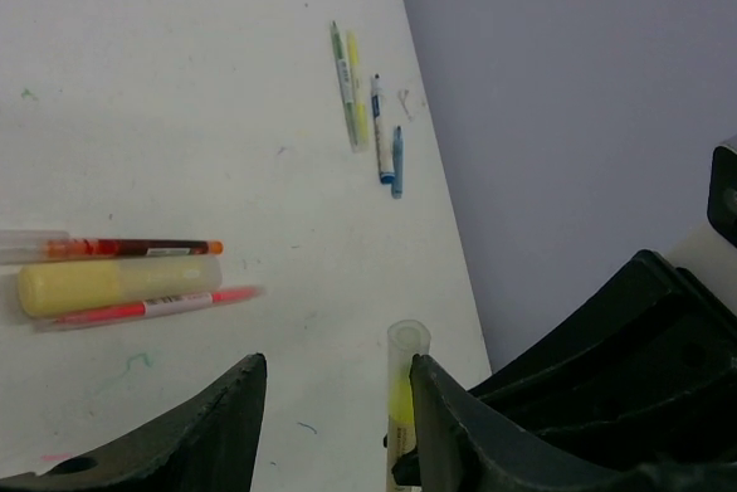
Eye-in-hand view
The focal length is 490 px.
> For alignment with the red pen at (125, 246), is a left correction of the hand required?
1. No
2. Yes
2. Yes
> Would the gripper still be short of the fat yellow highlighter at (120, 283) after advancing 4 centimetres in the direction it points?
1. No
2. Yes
2. Yes
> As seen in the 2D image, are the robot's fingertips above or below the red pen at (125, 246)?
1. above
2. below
2. below
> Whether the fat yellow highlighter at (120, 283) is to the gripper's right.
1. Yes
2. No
2. No
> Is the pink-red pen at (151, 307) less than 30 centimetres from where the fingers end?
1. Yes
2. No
1. Yes
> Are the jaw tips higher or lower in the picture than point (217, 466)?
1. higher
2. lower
1. higher
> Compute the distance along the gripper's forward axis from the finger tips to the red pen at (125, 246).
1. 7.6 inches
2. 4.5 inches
2. 4.5 inches
